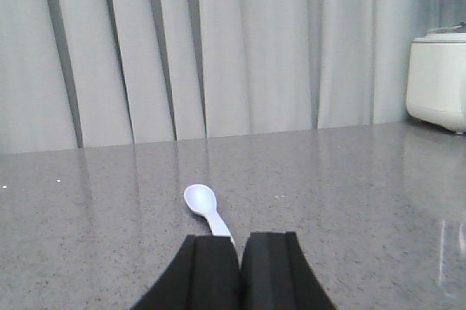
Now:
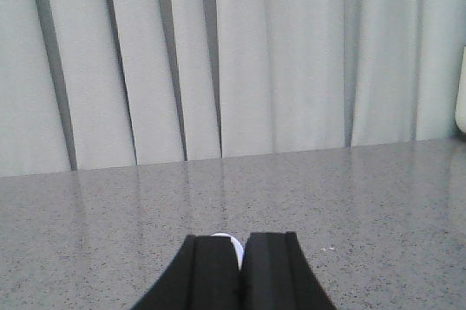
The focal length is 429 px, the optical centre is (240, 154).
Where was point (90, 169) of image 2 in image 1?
[94, 147]
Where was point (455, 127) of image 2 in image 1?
[405, 112]
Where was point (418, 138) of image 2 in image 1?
[375, 122]
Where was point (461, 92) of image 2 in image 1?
[409, 81]
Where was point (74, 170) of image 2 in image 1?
[80, 147]
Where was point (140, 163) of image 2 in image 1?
[137, 142]
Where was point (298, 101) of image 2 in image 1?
[271, 90]
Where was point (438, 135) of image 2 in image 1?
[391, 119]
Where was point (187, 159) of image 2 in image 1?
[177, 139]
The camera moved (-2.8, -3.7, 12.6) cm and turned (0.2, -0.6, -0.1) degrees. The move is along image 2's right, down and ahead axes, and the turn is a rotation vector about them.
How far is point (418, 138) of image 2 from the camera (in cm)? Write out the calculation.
Match in image 1: (375, 122)
Lens distortion: small
With the camera's turn undone = (375, 122) rotated by (-0.2, 0.6, 0.1) degrees = (380, 124)
Parallax in x = 380 - 418 = -38 px
Pixels from centre = 380 - 240 = 140 px
Depth = (focal length * move right - pixels from centre * move ahead) / parallax = (429 * (-2.8) - 140 * 12.6) / (-38) = (-1201.2 - 1764) / (-38) = -2965.2 / (-38) = 78.0 cm
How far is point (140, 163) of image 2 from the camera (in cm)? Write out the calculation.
Match in image 1: (137, 142)
Lens distortion: small
With the camera's turn undone = (137, 142) rotated by (-0.2, 0.6, 0.1) degrees = (142, 143)
Parallax in y = 143 - 163 = -20 px
Pixels from centre = 143 - 154 = -11 px
Depth = (focal length * move down - pixels from centre * move ahead) / parallax = (429 * (-3.7) - (-11) * 12.6) / (-20) = (-1587.3 - (-138.6)) / (-20) = -1448.7 / (-20) = 72.4 cm
